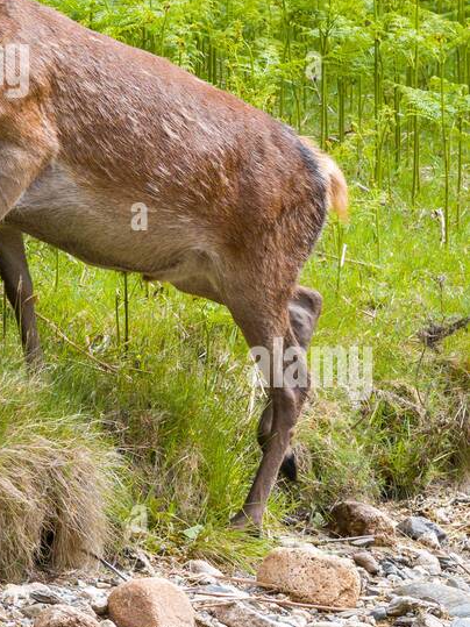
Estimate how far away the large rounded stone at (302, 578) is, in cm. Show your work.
Edges: (258, 565), (360, 592)
Real size ≈ 36.8 cm
Size in the image = sqrt((360 - 258)^2 + (592 - 565)^2) = 106 px
Focal length ≈ 1910 px
Depth = focal length * real size / size in the image = 1910 * 36.8 / 106 = 663.1 cm
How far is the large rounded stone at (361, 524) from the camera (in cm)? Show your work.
Edges: (328, 516), (395, 524)
Real size ≈ 25.4 cm
Size in the image = sqrt((395 - 328)^2 + (524 - 516)^2) = 67 px
Depth = focal length * real size / size in the image = 1910 * 25.4 / 67 = 724.1 cm
